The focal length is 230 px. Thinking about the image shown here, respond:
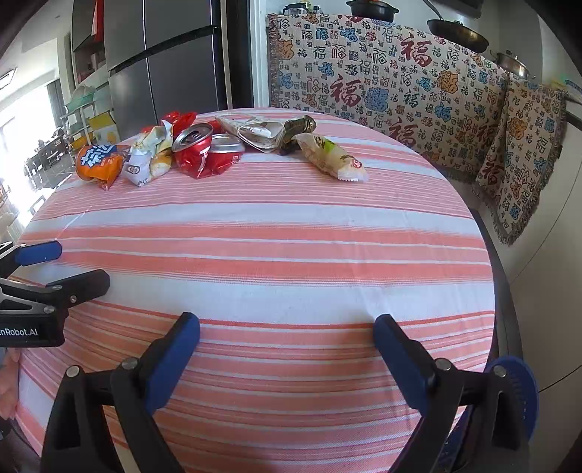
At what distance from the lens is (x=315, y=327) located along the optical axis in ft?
0.36

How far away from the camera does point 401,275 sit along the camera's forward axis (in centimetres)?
13.4

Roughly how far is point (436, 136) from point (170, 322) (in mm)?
950

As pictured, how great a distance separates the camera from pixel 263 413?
0.257 feet

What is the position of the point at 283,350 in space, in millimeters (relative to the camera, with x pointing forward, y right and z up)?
(101, -4, -55)

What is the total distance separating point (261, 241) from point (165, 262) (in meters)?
0.07

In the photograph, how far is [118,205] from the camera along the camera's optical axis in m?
0.18

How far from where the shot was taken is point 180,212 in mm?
175

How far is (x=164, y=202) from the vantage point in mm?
185

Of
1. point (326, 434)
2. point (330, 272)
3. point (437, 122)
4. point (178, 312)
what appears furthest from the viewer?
point (437, 122)

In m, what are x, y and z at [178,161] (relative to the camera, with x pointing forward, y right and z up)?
(0.217, -0.121, 0.082)

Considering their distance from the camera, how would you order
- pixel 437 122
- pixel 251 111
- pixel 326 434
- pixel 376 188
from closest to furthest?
pixel 326 434
pixel 376 188
pixel 251 111
pixel 437 122

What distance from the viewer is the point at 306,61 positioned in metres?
0.65

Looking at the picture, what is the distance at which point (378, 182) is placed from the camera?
0.22 metres

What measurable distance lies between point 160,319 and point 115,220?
0.413ft

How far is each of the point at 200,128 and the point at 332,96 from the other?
679 mm

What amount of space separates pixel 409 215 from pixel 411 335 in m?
0.11

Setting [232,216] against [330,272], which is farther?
[232,216]

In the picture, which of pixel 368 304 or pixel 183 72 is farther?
pixel 183 72

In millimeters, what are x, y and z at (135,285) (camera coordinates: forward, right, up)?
(123, -102, -31)

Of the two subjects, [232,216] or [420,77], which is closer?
[232,216]

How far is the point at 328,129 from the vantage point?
0.33 metres

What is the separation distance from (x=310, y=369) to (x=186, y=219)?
0.14 meters
